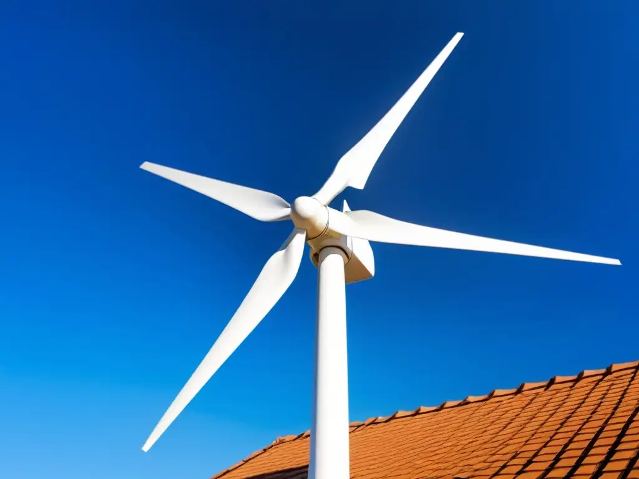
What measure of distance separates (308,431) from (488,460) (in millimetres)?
11250

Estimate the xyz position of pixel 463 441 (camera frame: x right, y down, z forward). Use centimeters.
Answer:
(300, 420, 947)

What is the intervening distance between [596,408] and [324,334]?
5527 millimetres

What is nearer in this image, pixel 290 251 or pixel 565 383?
pixel 290 251

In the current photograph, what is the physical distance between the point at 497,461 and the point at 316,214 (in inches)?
197

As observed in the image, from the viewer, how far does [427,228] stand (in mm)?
7785

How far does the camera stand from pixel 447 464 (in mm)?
8180

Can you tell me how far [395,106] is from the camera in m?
9.57

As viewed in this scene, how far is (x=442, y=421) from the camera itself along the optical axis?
473 inches

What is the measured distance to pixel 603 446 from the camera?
21.3ft

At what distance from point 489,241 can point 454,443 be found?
4710mm

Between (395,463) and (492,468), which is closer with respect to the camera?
(492,468)

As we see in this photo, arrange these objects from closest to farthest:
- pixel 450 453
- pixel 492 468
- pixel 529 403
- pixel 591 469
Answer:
pixel 591 469, pixel 492 468, pixel 450 453, pixel 529 403

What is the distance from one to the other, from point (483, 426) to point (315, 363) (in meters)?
5.54

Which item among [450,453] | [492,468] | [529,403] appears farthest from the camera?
[529,403]

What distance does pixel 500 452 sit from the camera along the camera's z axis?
788 centimetres

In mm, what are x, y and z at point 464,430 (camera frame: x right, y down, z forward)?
(3319, 4361, 10438)

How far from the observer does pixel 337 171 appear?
343 inches

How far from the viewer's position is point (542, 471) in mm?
6387

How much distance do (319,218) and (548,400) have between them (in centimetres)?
706

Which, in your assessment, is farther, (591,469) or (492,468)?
(492,468)

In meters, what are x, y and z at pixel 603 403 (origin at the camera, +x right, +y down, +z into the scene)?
(5.29, 3.07, 8.52)

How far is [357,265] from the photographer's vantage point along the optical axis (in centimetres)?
829
